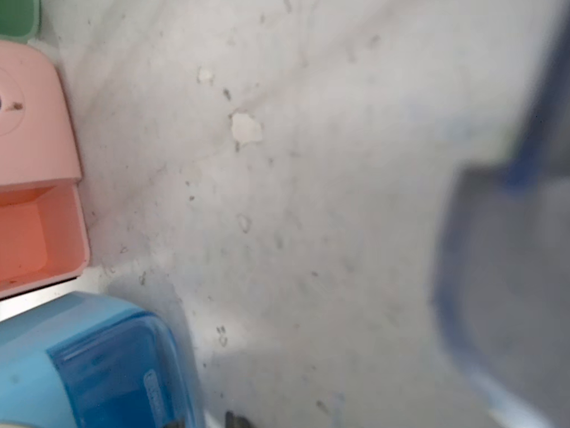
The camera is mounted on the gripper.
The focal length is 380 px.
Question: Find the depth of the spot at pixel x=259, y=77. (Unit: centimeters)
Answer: 7.1cm

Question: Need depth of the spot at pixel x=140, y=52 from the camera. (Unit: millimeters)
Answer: 92mm

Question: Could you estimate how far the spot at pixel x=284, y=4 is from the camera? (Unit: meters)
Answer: 0.065m

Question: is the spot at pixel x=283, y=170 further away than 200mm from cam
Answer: No

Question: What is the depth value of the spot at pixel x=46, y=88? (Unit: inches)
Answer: 4.4in

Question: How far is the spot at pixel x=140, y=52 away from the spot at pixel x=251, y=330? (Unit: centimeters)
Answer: 7.0cm

